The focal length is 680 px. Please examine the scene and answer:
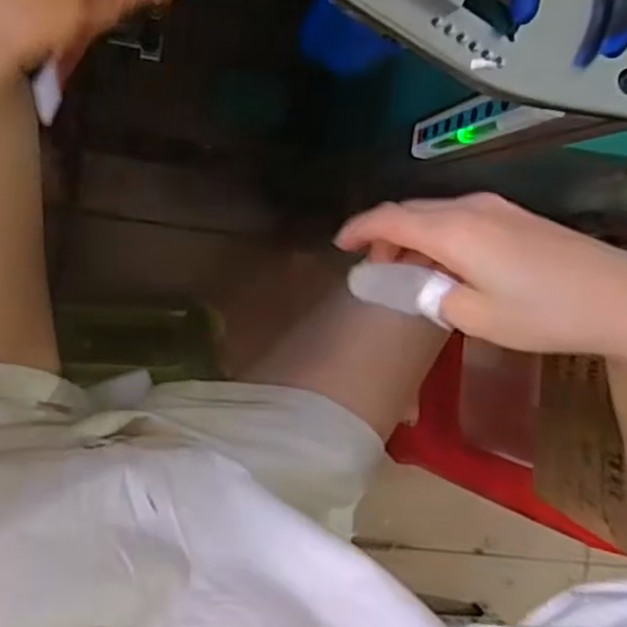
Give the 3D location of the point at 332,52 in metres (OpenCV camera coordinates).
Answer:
(0.011, -0.176, 0.444)

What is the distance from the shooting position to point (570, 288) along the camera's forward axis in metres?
0.313

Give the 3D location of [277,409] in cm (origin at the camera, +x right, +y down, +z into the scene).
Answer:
(-3.6, 8.1, 60.8)

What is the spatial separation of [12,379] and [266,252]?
578mm

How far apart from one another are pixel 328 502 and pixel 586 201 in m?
0.477

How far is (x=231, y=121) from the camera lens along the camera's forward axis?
3.244 feet

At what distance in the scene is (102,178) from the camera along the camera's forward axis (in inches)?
39.63

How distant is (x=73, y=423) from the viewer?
21.44 inches

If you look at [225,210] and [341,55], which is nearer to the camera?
[341,55]

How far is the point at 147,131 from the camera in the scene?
97.8cm

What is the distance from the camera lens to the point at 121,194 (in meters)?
1.016

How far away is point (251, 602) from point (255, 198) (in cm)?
76.3

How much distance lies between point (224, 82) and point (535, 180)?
457 mm

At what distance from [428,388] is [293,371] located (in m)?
0.496

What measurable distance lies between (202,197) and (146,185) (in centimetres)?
8.9

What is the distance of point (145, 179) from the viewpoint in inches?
39.78

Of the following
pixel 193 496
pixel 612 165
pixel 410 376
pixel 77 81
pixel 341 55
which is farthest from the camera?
pixel 77 81

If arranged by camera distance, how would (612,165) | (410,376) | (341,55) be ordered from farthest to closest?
(612,165), (410,376), (341,55)

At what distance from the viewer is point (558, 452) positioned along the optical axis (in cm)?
71.9

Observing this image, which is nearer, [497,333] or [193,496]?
[497,333]

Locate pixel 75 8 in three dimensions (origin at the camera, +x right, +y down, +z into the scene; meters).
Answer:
(-0.082, -0.105, 0.213)

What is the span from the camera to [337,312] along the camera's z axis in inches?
25.04

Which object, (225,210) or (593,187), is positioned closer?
(593,187)
